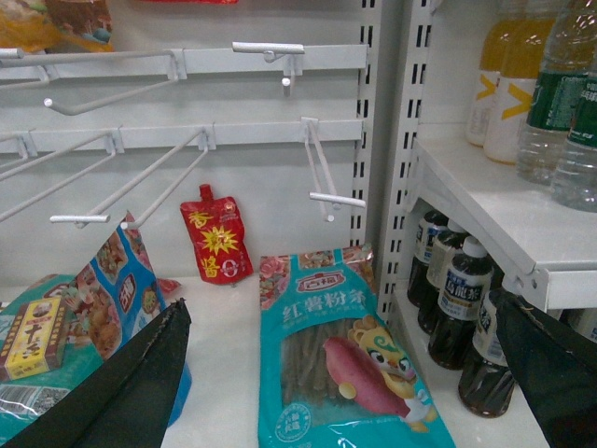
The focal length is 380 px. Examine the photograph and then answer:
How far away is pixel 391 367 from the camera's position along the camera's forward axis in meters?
0.448

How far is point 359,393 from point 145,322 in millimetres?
248

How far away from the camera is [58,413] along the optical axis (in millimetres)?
63

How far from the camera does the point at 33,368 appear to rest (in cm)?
42.1

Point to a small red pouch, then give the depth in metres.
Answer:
(218, 245), 0.631 metres

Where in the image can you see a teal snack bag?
(344, 373)

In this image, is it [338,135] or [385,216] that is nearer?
[338,135]

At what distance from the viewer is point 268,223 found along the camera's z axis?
25.32 inches

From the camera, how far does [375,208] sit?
677 mm

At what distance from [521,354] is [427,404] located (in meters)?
0.374

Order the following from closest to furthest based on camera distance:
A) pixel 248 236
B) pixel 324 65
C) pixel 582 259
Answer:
pixel 582 259 < pixel 324 65 < pixel 248 236

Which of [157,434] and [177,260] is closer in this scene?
[157,434]

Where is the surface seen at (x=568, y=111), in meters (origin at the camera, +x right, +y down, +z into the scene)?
(0.261, -0.123, 0.369)

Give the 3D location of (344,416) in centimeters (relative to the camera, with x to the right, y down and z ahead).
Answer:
(4.0, 19.4, 39.4)

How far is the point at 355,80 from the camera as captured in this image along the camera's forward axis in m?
0.536

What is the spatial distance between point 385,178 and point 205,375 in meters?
0.423

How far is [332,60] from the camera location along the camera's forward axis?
49.1 cm

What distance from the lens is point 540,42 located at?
0.399 m

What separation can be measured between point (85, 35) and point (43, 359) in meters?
0.378
